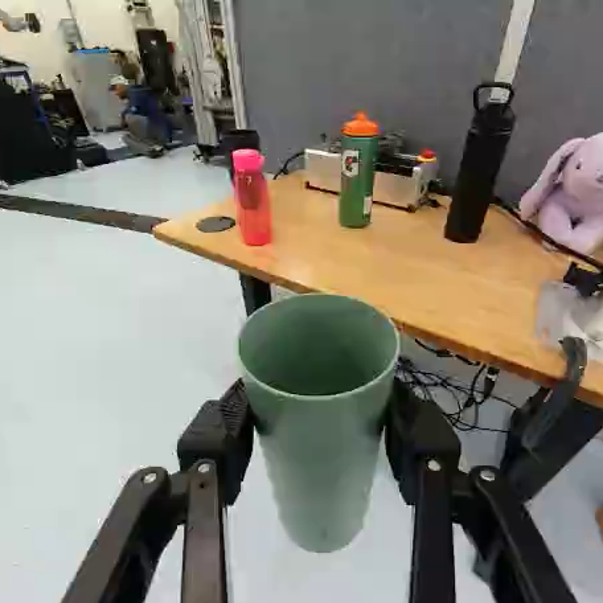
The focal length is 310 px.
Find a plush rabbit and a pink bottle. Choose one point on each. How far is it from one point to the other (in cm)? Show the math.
Plush rabbit: at (595, 192), depth ≈ 54.6 cm
Pink bottle: at (254, 197), depth ≈ 59.2 cm
Difference in the image plane ≈ 61.0 cm
Depth difference = 59.2 − 54.6 = 4.6 cm
Total distance = √(difference in the image plane² + depth difference²) = √(61.0² + 4.6²) = 61.2 cm
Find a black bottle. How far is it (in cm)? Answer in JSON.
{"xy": [482, 164], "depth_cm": 55.9}
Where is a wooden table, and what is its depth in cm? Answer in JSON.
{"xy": [437, 283], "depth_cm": 54.3}
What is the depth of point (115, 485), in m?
0.915
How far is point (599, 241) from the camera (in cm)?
59.6
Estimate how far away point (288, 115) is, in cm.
104.0
